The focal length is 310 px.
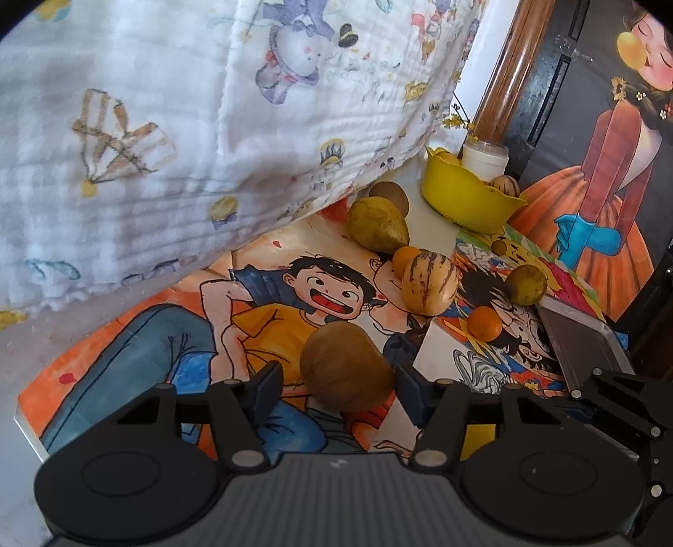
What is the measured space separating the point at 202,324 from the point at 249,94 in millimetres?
125

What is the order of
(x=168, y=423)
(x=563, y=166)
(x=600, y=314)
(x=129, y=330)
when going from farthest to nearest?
(x=563, y=166), (x=600, y=314), (x=129, y=330), (x=168, y=423)

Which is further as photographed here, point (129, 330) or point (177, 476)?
point (129, 330)

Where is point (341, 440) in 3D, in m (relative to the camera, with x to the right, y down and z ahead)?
(0.002, 0.076, 0.147)

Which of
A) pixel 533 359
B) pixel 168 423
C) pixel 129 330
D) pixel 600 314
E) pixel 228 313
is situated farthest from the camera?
pixel 600 314

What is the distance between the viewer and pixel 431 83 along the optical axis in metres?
0.328

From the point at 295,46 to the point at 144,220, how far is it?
0.303ft

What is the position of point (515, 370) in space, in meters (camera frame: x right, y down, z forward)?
(0.159, 0.071, 0.242)

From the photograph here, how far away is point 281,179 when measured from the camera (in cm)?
14.6

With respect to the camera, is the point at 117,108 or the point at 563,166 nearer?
the point at 117,108

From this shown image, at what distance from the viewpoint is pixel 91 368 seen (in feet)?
0.370

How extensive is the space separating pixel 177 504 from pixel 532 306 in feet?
1.432

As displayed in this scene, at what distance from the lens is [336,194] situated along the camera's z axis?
9.98 inches

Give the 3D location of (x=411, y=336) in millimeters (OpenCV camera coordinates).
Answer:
(57, 35, 236)

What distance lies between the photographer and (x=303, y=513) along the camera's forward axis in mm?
45

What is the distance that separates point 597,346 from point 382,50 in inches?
18.20

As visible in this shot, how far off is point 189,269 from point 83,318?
0.080 m

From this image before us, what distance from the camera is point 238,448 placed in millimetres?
63

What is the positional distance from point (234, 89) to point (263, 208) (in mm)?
68

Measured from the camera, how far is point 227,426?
0.233 ft

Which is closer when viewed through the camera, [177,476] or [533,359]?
[177,476]

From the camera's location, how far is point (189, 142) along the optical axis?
0.091 meters

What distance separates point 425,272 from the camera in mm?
239
